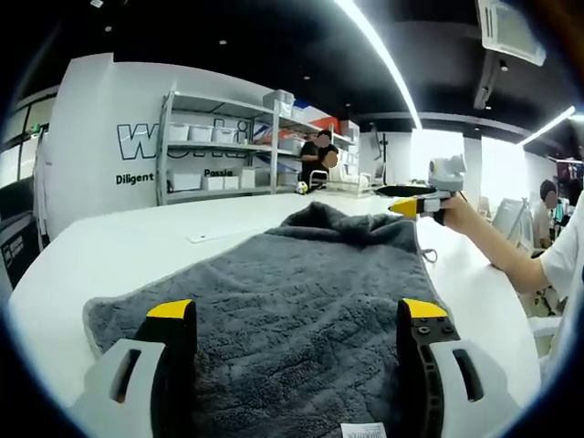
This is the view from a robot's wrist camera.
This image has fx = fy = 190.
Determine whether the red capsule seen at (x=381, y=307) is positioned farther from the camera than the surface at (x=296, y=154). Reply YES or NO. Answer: No red capsule in view
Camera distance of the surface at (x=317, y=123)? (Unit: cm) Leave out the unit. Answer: 442
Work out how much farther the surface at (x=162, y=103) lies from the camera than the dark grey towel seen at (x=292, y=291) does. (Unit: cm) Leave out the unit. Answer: 158
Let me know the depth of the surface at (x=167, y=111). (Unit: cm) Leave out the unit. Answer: 143
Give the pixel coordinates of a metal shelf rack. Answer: (x=219, y=146)
